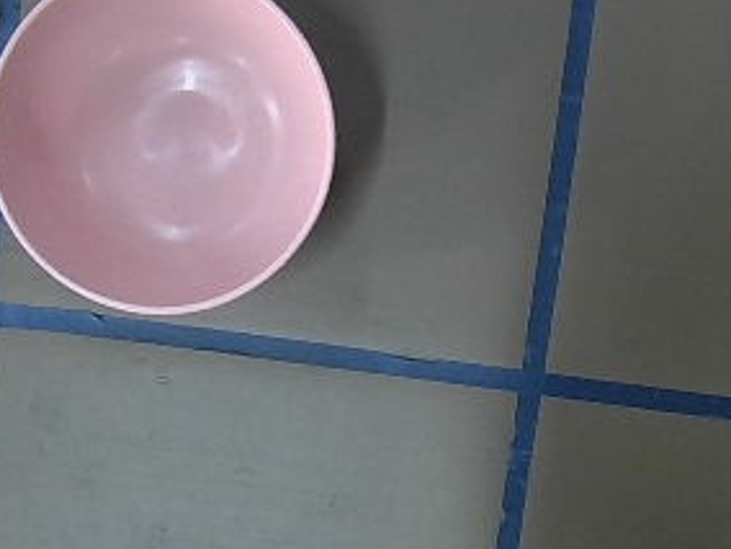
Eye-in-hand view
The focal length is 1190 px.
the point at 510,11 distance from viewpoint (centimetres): 50.6
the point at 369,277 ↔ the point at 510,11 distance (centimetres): 12.7
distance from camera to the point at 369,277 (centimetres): 51.6
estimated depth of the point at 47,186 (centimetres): 49.3
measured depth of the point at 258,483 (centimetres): 52.3
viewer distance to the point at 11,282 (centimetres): 52.8
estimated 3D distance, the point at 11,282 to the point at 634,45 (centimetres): 28.7
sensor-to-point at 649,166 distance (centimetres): 50.4
